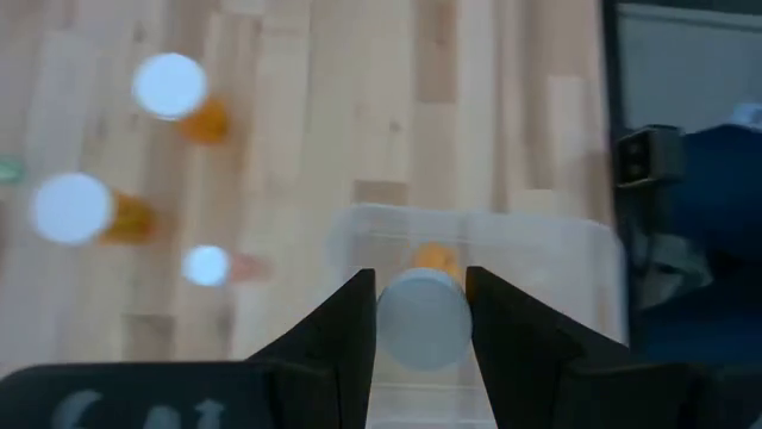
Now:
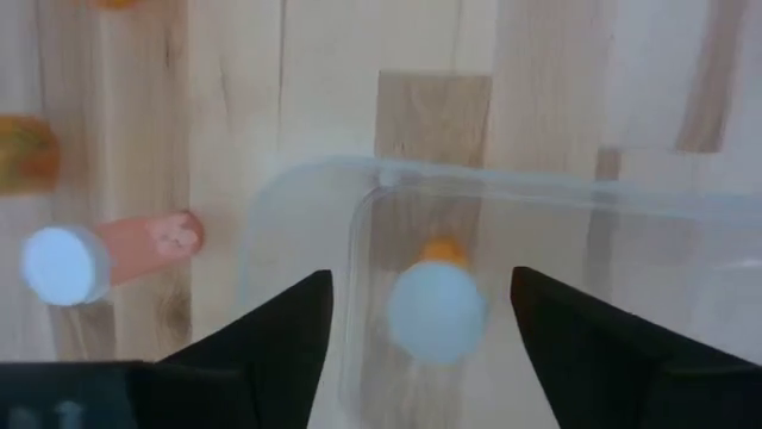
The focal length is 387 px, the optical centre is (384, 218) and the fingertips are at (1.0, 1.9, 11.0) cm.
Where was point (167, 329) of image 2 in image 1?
[217, 335]
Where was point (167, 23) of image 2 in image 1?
[239, 151]
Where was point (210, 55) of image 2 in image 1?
[263, 169]
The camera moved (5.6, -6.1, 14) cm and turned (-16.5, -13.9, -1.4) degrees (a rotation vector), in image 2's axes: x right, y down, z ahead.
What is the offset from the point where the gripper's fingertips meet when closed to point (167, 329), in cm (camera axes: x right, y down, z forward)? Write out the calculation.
Same point in image 1: (217, 335)
Lens distortion: small
Corrected for the turn = (217, 335) rotated by (16.5, 13.9, 1.4) degrees = (323, 213)
Shift in x = 323 − 167 = 156 px
Pixels from centre = 323 − 384 = -61 px
Depth = (focal length × move right − pixels from centre × move ahead) / shift = (387 × 5.6 − (-61) × 14) / 156 = (2167.2 − (-854)) / 156 = 3021.2 / 156 = 19.4 cm
Right of the camera = (x − centre x) × depth / focal length = (167 − 384) × 19.4 / 387 = -10.9 cm
Down from the camera = (y − centre y) × depth / focal length = (329 − 218) × 19.4 / 387 = 5.6 cm
From the fingertips = (right, down, depth) − fingertips = (-10.9, 5.6, 19.4) − (1.0, 1.9, 11.0) = (-11.9, 3.7, 8.4) cm
Would the fingertips close on that exact spot? no
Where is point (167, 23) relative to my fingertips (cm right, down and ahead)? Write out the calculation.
Same point in image 1: (239, 151)
Lens distortion: small
Corrected for the turn = (239, 151) rotated by (16.5, 13.9, 1.4) degrees = (334, 32)
Shift in x = 334 − 167 = 167 px
Pixels from centre = 334 − 384 = -50 px
Depth = (focal length × move right − pixels from centre × move ahead) / shift = (387 × 5.6 − (-50) × 14) / 167 = (2167.2 − (-700)) / 167 = 2867.2 / 167 = 17.2 cm
Right of the camera ≈ -9.8 cm
Down from the camera ≈ -8.8 cm
From the fingertips = (right, down, depth) − fingertips = (-9.8, -8.8, 17.2) − (1.0, 1.9, 11.0) = (-10.8, -10.7, 6.2) cm
Would the fingertips close on that exact spot? no
